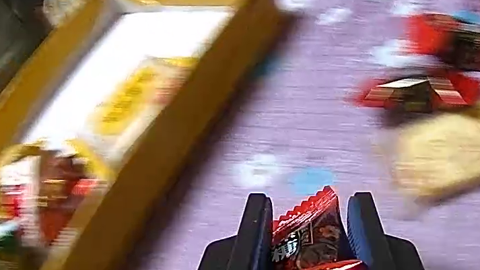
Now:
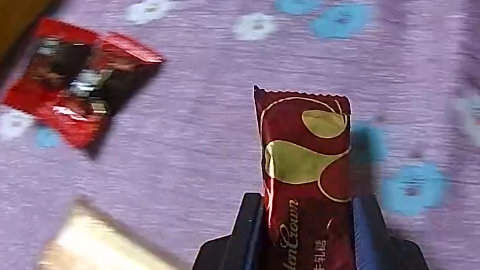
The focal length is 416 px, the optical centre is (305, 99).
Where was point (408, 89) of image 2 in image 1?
out of view
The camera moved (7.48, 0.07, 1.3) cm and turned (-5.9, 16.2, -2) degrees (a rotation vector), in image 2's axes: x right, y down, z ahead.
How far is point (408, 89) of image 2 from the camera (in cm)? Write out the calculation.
Same point in image 1: out of view, so can't triangulate
Depth ~ 16.6 cm
